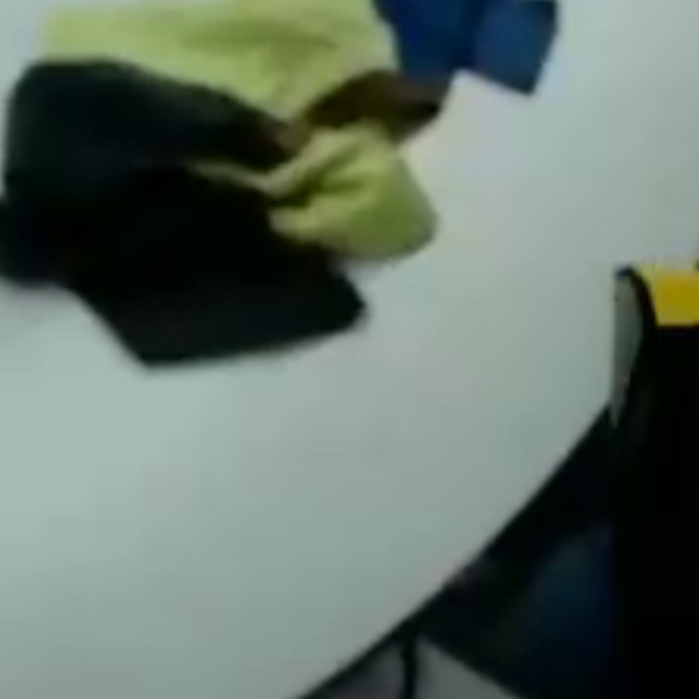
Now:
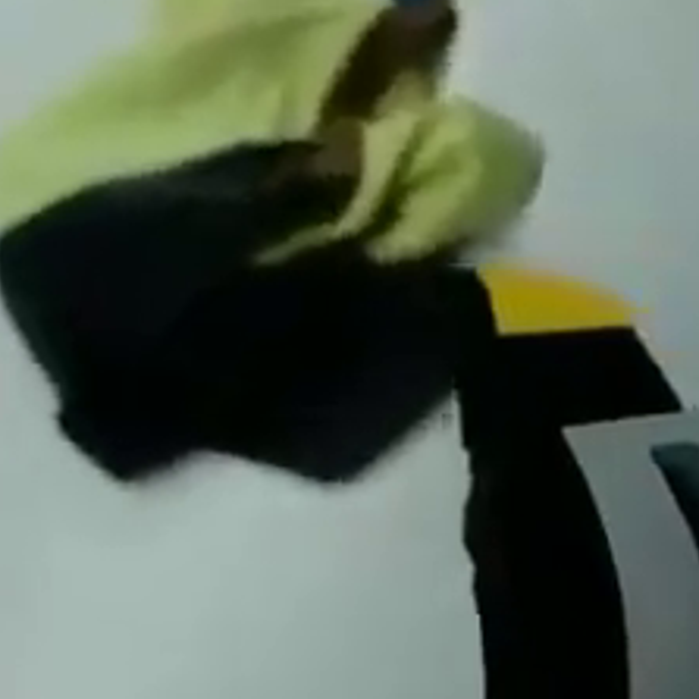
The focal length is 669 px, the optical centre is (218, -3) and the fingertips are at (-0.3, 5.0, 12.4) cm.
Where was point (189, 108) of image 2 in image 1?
[215, 54]
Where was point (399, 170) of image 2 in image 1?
[323, 169]
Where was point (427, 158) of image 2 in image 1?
[347, 172]
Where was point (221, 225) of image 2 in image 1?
[186, 133]
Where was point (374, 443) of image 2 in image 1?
[197, 347]
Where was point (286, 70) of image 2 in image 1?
[294, 67]
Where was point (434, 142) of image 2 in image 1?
[358, 164]
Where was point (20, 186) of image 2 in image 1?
[69, 42]
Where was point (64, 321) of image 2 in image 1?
[36, 140]
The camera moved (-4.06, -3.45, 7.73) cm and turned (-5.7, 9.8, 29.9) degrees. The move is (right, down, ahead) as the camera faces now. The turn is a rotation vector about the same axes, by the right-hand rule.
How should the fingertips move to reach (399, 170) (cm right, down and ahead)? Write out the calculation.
Match in image 1: (323, 169)
Lens distortion: small
With the camera's turn undone = (323, 169) rotated by (5.7, -9.8, -29.9) degrees = (264, 56)
Shift in x = 264 − 399 = -135 px
Pixels from centre = 264 − 218 = 46 px
Depth = (focal length × move right − pixels from centre × move ahead) / shift = (669 × (-4.06) − 46 × 7.73) / (-135) = (-2716.14 − 355.58) / (-135) = -3071.72 / (-135) = 22.8 cm
Right of the camera ≈ 6.5 cm
Down from the camera ≈ 6.2 cm
From the fingertips = (right, down, depth) − fingertips = (6.5, 6.2, 22.8) − (-0.3, 5.0, 12.4) = (6.8, 1.2, 10.4) cm
Is that point where the fingertips would close? no
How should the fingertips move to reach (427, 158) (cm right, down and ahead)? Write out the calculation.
Match in image 1: (347, 172)
Lens distortion: large, but it has little effect on this depth
With the camera's turn undone = (347, 172) rotated by (5.7, -9.8, -29.9) degrees = (285, 47)
Shift in x = 285 − 427 = -142 px
Pixels from centre = 285 − 218 = 67 px
Depth = (focal length × move right − pixels from centre × move ahead) / shift = (669 × (-4.06) − 67 × 7.73) / (-142) = (-2716.14 − 517.91) / (-142) = -3234.05 / (-142) = 22.8 cm
Right of the camera ≈ 7.6 cm
Down from the camera ≈ 5.8 cm
From the fingertips = (right, down, depth) − fingertips = (7.6, 5.8, 22.8) − (-0.3, 5.0, 12.4) = (7.9, 0.8, 10.4) cm
Is that point where the fingertips would close? no
